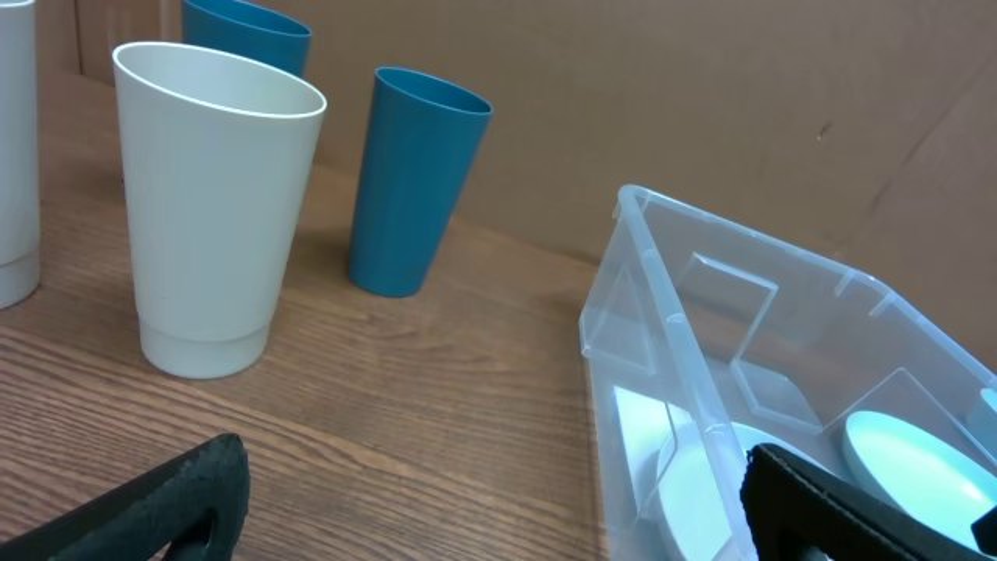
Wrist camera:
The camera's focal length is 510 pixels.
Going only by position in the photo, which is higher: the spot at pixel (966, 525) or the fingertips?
the fingertips
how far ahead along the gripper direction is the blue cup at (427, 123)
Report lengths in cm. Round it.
28
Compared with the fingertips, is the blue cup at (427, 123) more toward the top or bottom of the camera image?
top
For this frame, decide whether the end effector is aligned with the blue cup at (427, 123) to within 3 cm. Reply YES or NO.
NO
